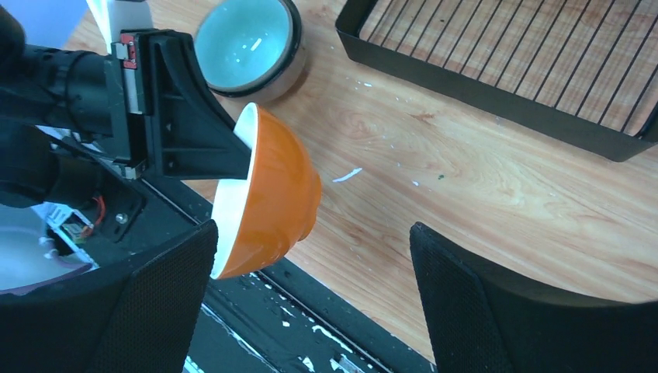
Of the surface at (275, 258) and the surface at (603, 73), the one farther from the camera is the surface at (603, 73).
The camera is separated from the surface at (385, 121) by 36 cm.
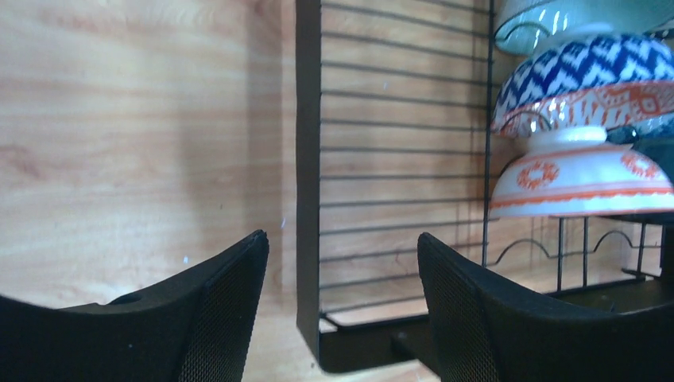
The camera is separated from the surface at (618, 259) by 38 cm.
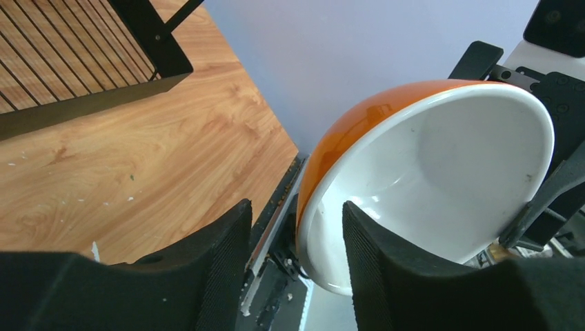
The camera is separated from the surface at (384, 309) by 7 cm.
